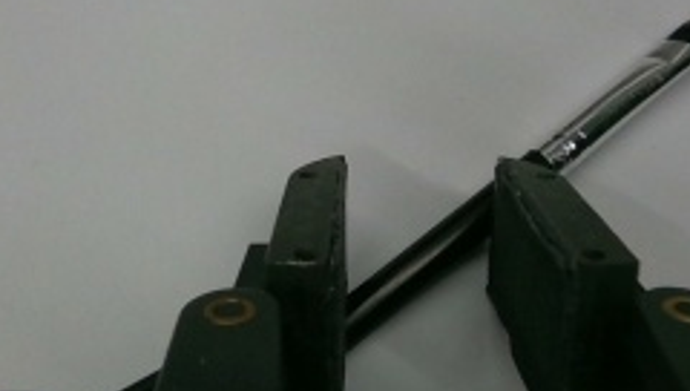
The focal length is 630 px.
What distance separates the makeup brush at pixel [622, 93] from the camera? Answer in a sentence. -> Relative to the camera, the makeup brush at pixel [622, 93] sits at a depth of 4.8 inches.
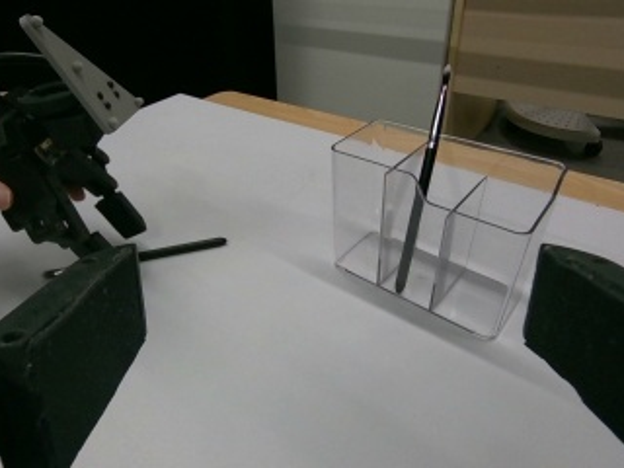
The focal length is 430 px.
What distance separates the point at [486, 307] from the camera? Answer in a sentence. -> Relative to the camera, the point at [486, 307] sits at a depth of 10.1 inches.
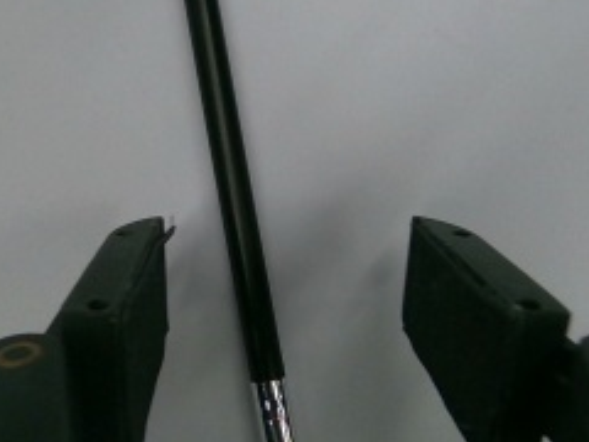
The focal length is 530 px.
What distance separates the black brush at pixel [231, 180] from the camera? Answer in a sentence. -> Relative to the camera, the black brush at pixel [231, 180] sits at a depth of 4.5 inches.
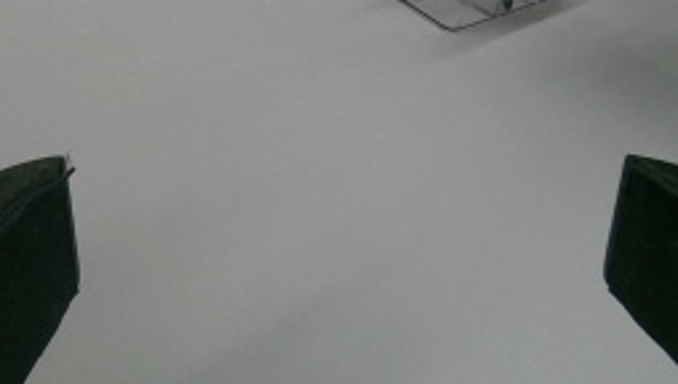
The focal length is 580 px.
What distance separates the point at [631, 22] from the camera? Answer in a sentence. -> Relative to the camera, the point at [631, 22] sits at a depth of 16.2 inches.
